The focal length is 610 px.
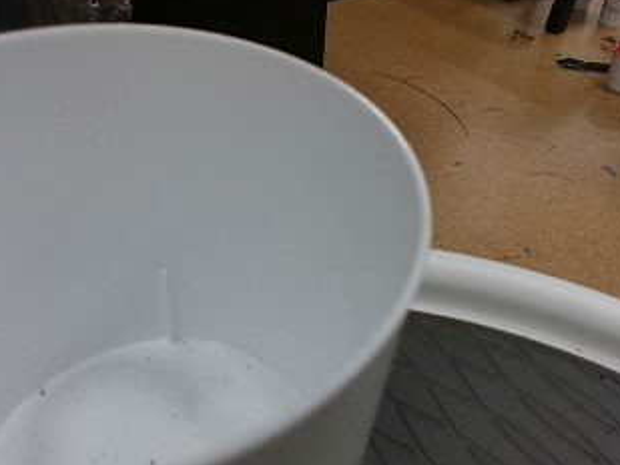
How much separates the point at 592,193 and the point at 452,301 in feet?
1.367

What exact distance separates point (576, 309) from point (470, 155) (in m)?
0.423

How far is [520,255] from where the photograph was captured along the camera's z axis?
1.497 feet

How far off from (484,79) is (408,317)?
0.583m

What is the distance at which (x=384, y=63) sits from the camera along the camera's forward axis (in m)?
0.706

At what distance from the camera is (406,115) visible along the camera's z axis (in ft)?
2.016

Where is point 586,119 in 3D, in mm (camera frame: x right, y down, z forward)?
(282, -116, 625)

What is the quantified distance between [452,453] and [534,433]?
0.067 feet

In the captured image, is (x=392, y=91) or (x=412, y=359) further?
(x=392, y=91)

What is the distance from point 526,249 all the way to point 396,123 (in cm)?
20.0

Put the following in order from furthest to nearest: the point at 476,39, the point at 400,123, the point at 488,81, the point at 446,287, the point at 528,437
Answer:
the point at 476,39, the point at 488,81, the point at 400,123, the point at 446,287, the point at 528,437

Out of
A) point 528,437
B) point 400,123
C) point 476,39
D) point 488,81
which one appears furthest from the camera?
point 476,39

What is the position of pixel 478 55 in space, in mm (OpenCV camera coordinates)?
(203, -213, 737)

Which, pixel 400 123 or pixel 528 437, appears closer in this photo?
pixel 528 437

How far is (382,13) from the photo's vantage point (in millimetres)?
830

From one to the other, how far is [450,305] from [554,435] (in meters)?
0.040

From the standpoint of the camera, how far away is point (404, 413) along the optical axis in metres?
0.141

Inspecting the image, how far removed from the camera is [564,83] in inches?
27.11

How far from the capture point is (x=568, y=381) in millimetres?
150

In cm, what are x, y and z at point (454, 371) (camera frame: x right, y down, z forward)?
(3.5, 3.4, 15.1)

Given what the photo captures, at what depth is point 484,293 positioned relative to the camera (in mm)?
162

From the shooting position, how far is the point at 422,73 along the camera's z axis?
0.692m

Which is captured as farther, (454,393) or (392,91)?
(392,91)
